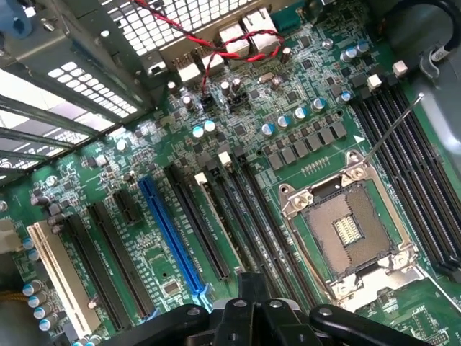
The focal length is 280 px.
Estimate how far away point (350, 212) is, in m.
0.206
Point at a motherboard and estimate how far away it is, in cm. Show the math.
Pixel: (242, 176)
Edges: (32, 172), (454, 172)
Span in pixels = 454 - 32 = 422 px
Physical span ≈ 31.4 cm
Distance = focal length × physical span / span in pixels = 280 × 31.4 / 422 = 20.8 cm
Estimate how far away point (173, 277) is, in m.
0.209
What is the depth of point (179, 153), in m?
0.210
